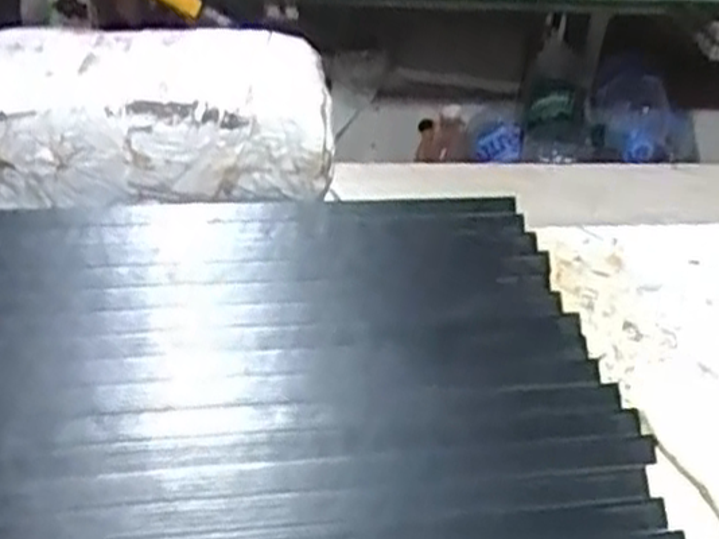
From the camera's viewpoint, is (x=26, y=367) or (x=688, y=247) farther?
(x=688, y=247)

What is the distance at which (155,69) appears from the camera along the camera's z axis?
0.680 metres

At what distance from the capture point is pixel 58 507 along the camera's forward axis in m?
0.417

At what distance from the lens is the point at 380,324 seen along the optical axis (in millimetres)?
549

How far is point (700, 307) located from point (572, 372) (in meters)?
0.199

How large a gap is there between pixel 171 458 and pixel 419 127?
181.6cm

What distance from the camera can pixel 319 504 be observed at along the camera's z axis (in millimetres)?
429

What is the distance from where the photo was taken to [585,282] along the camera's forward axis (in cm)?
71.2

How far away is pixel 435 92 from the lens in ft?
6.992

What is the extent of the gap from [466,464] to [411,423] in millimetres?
36

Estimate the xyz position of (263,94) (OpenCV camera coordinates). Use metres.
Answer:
(-0.069, -0.124, 0.696)

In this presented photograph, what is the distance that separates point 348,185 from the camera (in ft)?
2.758

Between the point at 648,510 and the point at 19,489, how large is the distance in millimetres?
286

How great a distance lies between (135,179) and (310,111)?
0.130 metres

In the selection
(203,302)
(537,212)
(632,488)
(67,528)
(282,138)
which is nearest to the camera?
(67,528)

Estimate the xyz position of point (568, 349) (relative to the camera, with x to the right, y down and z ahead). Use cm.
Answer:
(11.6, 4.5, 54.5)

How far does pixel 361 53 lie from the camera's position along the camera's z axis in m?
2.121

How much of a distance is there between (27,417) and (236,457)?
106 millimetres

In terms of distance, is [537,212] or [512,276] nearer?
[512,276]

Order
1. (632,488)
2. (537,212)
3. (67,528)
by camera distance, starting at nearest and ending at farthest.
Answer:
(67,528)
(632,488)
(537,212)

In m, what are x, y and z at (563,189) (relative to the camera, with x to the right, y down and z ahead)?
(0.159, -0.063, 0.771)

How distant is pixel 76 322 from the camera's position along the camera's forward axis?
52.8cm
